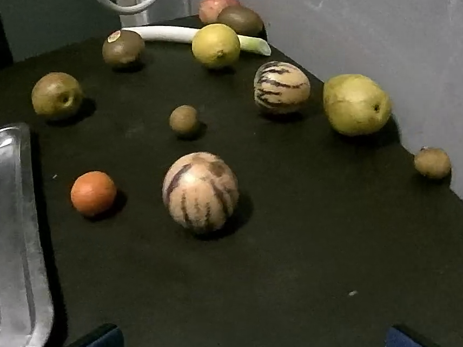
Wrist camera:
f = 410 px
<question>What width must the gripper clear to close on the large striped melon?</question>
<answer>about 52 millimeters</answer>
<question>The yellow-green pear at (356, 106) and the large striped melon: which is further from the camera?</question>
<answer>the yellow-green pear</answer>
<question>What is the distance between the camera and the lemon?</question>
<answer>about 425 millimeters</answer>
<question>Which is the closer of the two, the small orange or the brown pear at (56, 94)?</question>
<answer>the small orange</answer>
